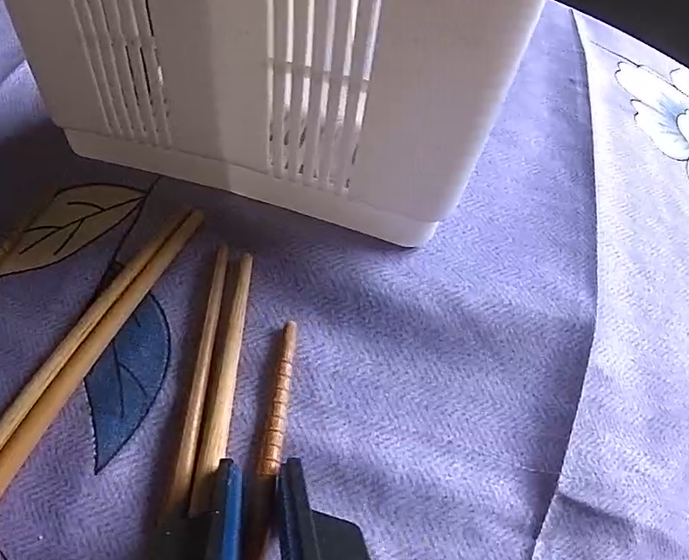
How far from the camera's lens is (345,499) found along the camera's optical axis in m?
0.122

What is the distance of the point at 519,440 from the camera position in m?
0.137

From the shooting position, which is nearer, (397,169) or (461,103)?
(461,103)

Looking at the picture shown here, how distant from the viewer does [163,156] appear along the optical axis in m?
0.157

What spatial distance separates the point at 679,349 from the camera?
0.531ft

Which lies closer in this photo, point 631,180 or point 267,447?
point 267,447

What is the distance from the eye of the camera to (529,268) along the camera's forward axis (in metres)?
0.167

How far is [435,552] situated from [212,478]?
0.059m

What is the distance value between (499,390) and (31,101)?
20.4 cm

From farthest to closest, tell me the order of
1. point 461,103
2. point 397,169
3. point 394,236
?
point 394,236, point 397,169, point 461,103

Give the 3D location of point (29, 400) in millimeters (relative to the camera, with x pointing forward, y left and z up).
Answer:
(119, 82, -30)

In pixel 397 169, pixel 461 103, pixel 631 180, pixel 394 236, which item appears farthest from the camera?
pixel 631 180

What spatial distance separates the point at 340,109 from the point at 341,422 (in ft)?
0.256

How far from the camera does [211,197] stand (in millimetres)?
165

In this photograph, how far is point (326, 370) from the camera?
140 mm

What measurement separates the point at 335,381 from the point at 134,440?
5.5 centimetres

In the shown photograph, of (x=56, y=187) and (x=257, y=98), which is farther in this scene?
(x=56, y=187)

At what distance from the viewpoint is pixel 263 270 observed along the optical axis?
0.503 feet

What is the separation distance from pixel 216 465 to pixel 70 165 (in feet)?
0.387

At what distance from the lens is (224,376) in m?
0.133

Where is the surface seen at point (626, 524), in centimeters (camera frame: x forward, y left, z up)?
(12.7, -8.5, -6.6)

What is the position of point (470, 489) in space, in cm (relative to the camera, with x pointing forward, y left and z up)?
(12.8, -3.4, -5.3)
